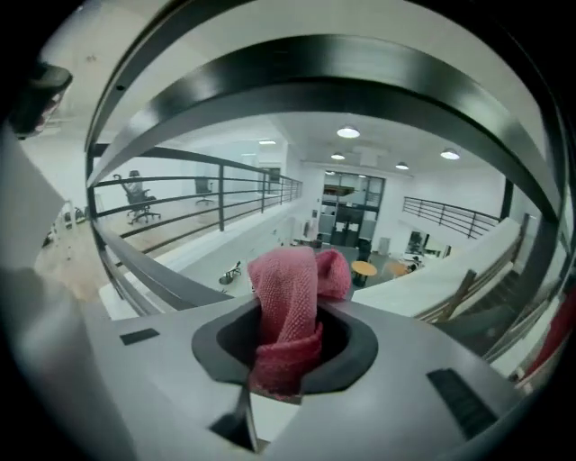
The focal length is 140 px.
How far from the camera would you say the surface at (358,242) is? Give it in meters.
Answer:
The depth is 8.24 meters.
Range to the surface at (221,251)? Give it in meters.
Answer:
About 1.39 meters from the camera.
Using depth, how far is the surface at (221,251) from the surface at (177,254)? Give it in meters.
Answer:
Best guess: 0.46 meters.
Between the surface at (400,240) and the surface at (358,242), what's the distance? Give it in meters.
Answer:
The distance is about 2.71 meters.
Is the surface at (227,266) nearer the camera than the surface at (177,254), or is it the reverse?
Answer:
The surface at (177,254) is in front.
